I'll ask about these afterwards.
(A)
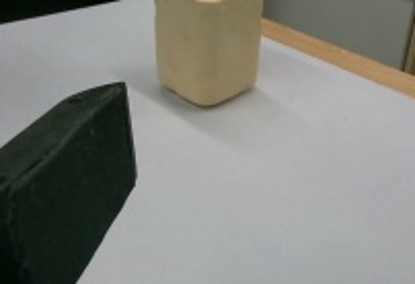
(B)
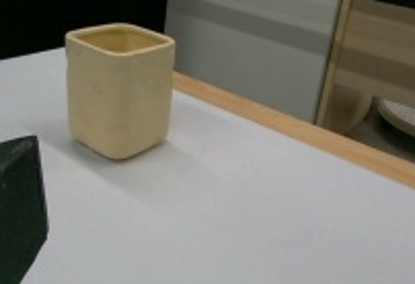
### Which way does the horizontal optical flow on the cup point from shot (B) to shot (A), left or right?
right

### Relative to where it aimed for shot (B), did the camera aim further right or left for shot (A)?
left

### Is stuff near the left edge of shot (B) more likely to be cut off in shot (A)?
no

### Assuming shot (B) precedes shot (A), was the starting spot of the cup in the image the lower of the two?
yes

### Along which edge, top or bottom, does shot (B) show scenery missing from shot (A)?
top

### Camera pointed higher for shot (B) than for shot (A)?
yes

